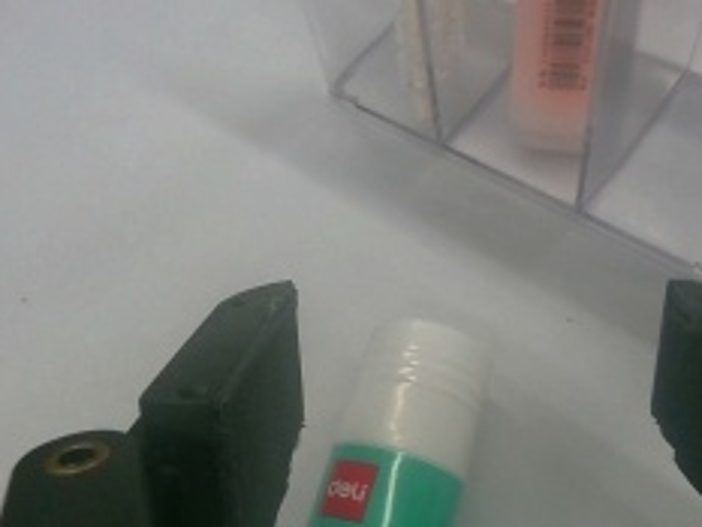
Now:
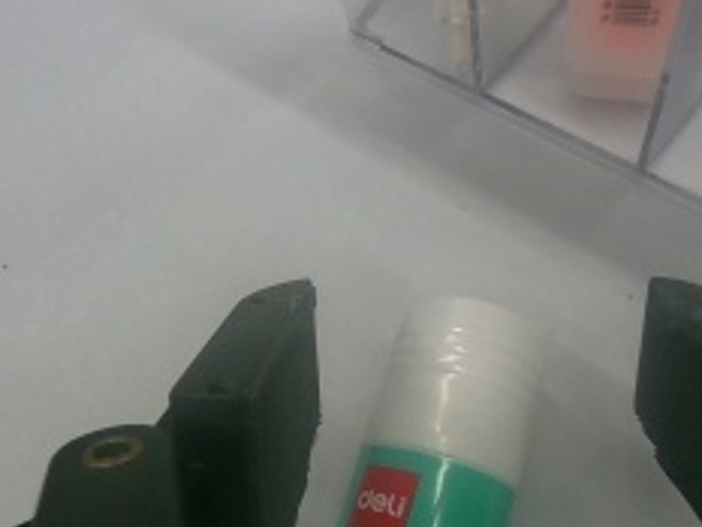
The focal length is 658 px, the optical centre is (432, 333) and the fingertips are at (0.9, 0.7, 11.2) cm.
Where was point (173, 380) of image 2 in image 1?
[145, 386]
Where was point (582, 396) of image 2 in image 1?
[527, 405]
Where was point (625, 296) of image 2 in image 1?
[565, 320]
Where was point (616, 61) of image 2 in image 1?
[552, 119]
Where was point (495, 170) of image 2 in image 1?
[454, 212]
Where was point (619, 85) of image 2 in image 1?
[555, 139]
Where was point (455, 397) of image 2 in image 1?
[409, 402]
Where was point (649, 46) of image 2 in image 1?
[577, 106]
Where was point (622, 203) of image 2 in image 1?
[563, 239]
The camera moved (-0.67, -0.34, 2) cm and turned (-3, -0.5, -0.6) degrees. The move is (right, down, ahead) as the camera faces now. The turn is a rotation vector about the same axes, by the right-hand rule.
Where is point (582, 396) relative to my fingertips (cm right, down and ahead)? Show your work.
Match in image 1: (527, 405)
Lens distortion: small
Corrected for the turn = (527, 405) rotated by (3, 0.5, 0.6) degrees = (532, 371)
Shift in x = 532 − 582 = -50 px
Pixels from centre = 532 − 432 = 100 px
Depth = (focal length × move right − pixels from centre × move ahead) ÷ shift = (658 × (-0.67) − 100 × 2) ÷ (-50) = (-440.86 − 200) ÷ (-50) = -640.86 ÷ (-50) = 12.8 cm
Right of the camera = (x − centre x) × depth ÷ focal length = (582 − 432) × 12.8 ÷ 658 = 2.9 cm
Down from the camera = (y − centre y) × depth ÷ focal length = (396 − 333) × 12.8 ÷ 658 = 1.2 cm
From the fingertips = (right, down, depth) − fingertips = (2.9, 1.2, 12.8) − (0.9, 0.7, 11.2) = (2.0, 0.5, 1.6) cm
Between the fingers? maybe
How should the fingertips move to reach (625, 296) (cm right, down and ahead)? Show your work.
Match in image 1: (565, 320)
Lens distortion: small
Corrected for the turn = (565, 320) rotated by (3, 0.5, 0.6) degrees = (572, 287)
Shift in x = 572 − 625 = -53 px
Pixels from centre = 572 − 432 = 140 px
Depth = (focal length × move right − pixels from centre × move ahead) ÷ shift = (658 × (-0.67) − 140 × 2) ÷ (-53) = (-440.86 − 280) ÷ (-53) = -720.86 ÷ (-53) = 13.6 cm
Right of the camera = (x − centre x) × depth ÷ focal length = (625 − 432) × 13.6 ÷ 658 = 4.0 cm
Down from the camera = (y − centre y) × depth ÷ focal length = (296 − 333) × 13.6 ÷ 658 = -0.8 cm
From the fingertips = (right, down, depth) − fingertips = (4.0, -0.8, 13.6) − (0.9, 0.7, 11.2) = (3.1, -1.5, 2.4) cm
Between the fingers? no
